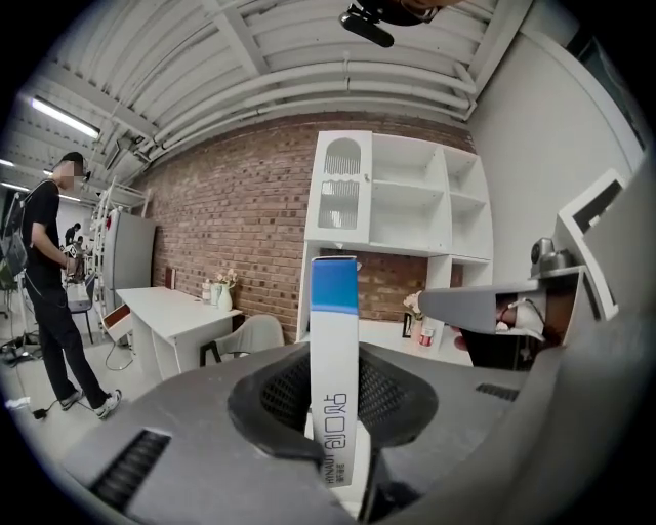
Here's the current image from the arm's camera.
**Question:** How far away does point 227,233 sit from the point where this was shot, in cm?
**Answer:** 117.1cm.

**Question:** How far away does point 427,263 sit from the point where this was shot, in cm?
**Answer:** 93.3cm.

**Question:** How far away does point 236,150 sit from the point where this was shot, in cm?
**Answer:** 120.3cm.

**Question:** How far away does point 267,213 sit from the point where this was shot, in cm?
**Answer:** 111.7cm.

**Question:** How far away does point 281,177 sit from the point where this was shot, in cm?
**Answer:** 111.2cm.

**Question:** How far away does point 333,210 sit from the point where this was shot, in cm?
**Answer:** 72.0cm.

